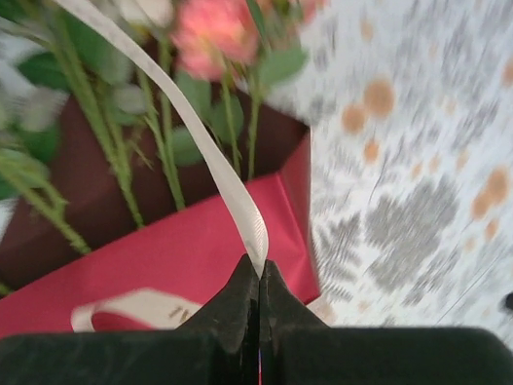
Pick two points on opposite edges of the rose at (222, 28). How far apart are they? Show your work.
True size ~ 5.5 cm
Opposite edges: (175, 44), (250, 20)
Size in pixels = sqrt((250 - 175)**2 + (44 - 20)**2) = 79 px
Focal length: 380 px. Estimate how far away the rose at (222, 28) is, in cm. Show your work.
Depth = focal length * true size / size in pixels = 380 * 5.5 / 79 = 26.5 cm
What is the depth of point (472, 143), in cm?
45.6
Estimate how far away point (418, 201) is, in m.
0.42
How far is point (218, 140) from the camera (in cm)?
31.0
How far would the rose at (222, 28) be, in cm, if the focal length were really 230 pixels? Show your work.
Depth = focal length * true size / size in pixels = 230 * 5.5 / 79 = 16.0 cm
